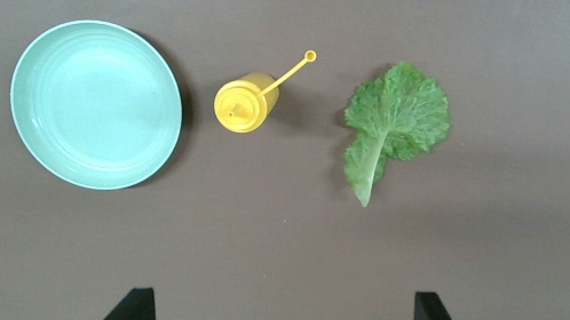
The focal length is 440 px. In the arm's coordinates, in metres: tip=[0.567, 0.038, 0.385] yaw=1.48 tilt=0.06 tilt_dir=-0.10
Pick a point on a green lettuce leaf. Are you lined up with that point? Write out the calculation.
Green lettuce leaf: at (397, 112)
Spot straight below the gripper: (306, 132)
Gap right in the image ≈ 0.108 m
Gap up in the image ≈ 0.026 m
Image right, in the arm's axes = (cos(yaw), sin(yaw)) = (cos(1.48), sin(1.48)) = (0.091, 0.996)
Image up, in the arm's axes = (-sin(yaw), cos(yaw)) = (-0.996, 0.091)
Move = gap right × image right + gap up × image up = 0.108 × (0.091, 0.996) + 0.026 × (-0.996, 0.091) = (-0.016, 0.110) m
Goal = tip + move = (0.567, 0.038) + (-0.016, 0.110) = (0.551, 0.148) m
Length of the move = √((-0.016)² + 0.110²) = 0.111 m
Lined up (within 0.02 m)? 0.111 ≥ 0.02, so no
